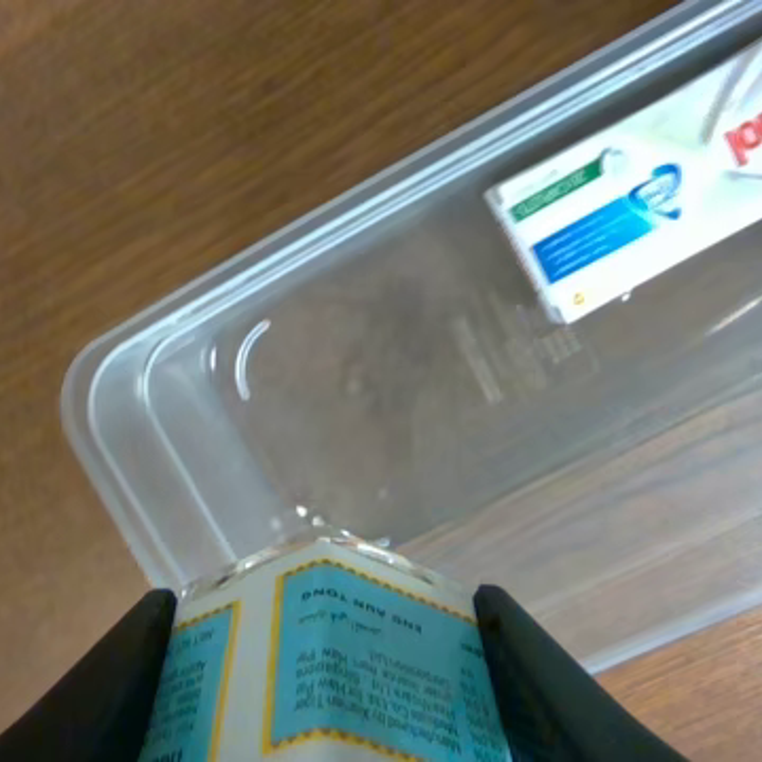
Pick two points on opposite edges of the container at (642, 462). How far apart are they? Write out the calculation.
Real size ≈ 21.4 cm
Edge pixels: (417, 155), (680, 634)
Size in the image = √((680 − 417)² + (634 − 155)²) = 546 px
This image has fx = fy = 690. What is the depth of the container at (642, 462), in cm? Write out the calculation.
Depth = focal length × real size ÷ size in the image = 690 × 21.4 ÷ 546 = 27.0 cm
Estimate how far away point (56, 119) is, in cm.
26.0
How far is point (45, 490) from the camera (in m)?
0.284
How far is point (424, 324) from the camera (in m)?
0.260
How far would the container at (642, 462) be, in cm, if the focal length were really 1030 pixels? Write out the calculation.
Depth = focal length × real size ÷ size in the image = 1030 × 21.4 ÷ 546 = 40.4 cm
